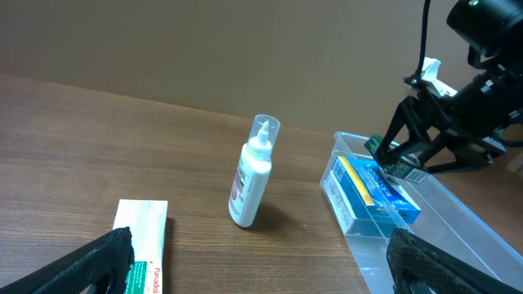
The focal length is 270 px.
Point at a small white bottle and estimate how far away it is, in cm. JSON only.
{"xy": [255, 166], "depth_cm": 28.8}
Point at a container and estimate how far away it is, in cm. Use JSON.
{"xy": [447, 224], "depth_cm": 34.8}
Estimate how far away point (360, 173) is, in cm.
37.4
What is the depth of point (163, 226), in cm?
26.6
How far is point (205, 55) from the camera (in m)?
0.534
